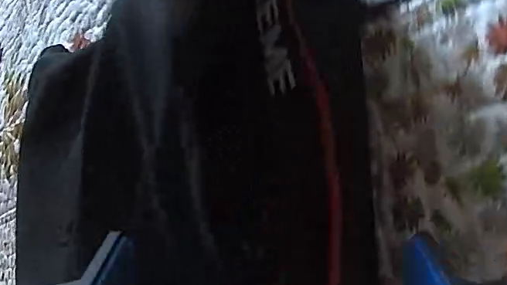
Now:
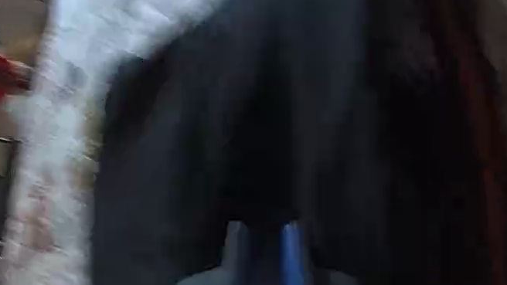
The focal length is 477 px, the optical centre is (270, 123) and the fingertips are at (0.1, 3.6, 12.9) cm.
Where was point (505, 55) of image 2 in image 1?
[404, 86]
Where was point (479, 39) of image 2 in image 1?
[367, 68]
